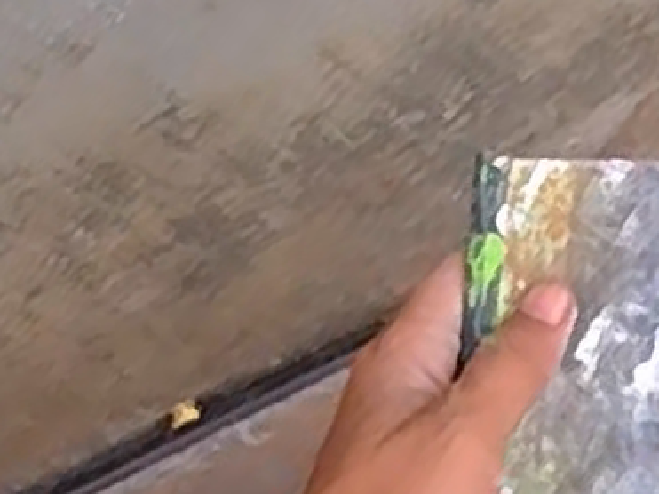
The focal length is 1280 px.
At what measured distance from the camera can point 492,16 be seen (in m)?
0.416

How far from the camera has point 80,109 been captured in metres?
0.338

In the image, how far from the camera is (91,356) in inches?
19.84

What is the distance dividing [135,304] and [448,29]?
160mm

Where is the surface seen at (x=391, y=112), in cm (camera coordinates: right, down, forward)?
(2.1, -4.7, 44.3)

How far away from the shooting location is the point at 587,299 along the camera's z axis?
0.348 metres

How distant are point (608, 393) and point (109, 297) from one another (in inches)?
7.42

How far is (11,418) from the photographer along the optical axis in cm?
52.0

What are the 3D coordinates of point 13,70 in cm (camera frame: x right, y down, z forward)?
(-7.6, -4.3, 30.5)

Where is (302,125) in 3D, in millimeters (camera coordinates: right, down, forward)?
(-9, -40, 417)

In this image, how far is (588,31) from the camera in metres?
0.467

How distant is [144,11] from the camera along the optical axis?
31.1 cm

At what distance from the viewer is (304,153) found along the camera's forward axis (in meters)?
0.436

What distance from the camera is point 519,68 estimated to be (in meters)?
0.466
